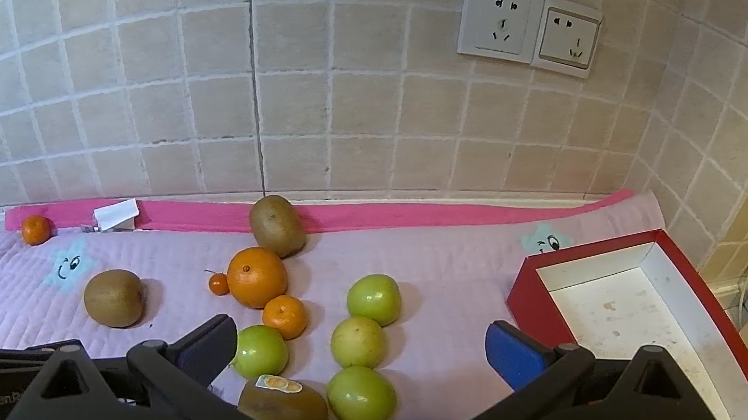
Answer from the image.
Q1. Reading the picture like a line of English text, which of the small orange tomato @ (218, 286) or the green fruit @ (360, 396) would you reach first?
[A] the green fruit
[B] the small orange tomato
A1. [B] the small orange tomato

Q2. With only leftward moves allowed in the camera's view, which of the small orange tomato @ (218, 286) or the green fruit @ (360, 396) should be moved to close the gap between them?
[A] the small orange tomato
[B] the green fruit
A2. [B] the green fruit

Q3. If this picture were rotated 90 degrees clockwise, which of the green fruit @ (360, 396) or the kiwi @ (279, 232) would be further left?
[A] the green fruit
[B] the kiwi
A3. [A] the green fruit

